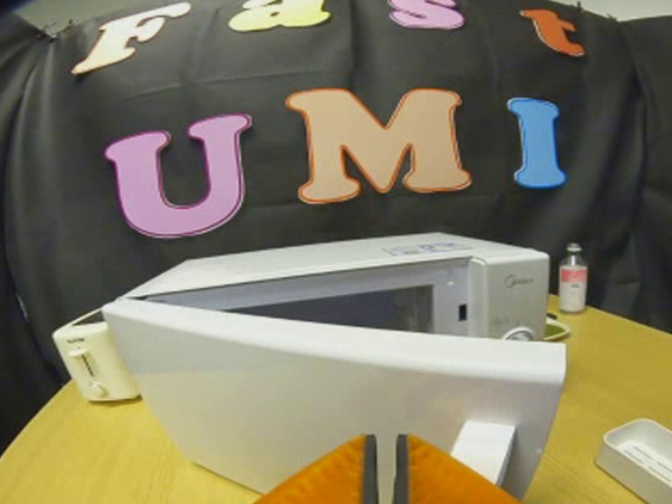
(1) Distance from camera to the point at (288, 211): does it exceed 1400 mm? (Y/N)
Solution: N
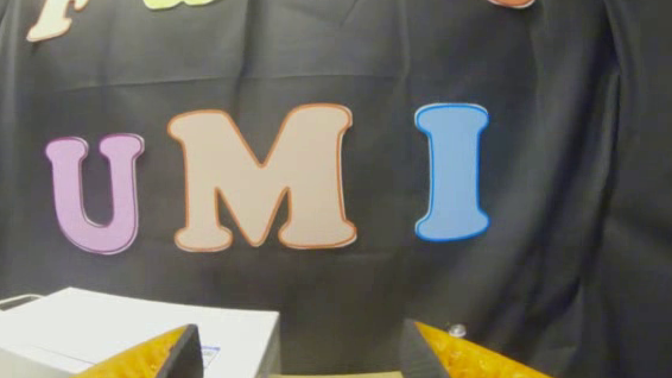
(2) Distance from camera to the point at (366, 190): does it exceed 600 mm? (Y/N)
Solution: Y
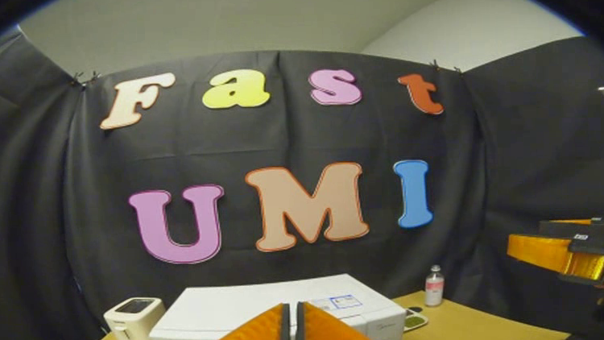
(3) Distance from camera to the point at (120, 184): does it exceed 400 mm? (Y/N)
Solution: Y
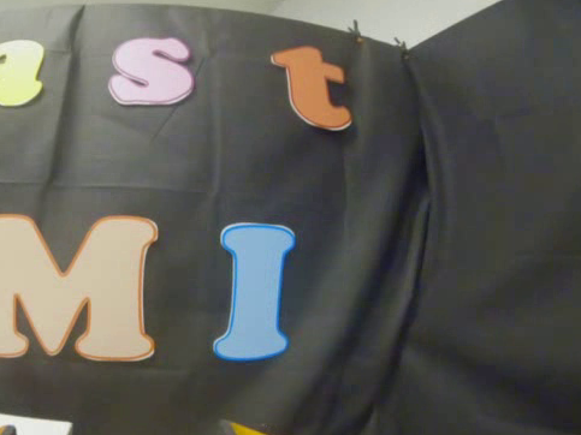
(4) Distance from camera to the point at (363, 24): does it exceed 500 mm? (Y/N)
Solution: Y
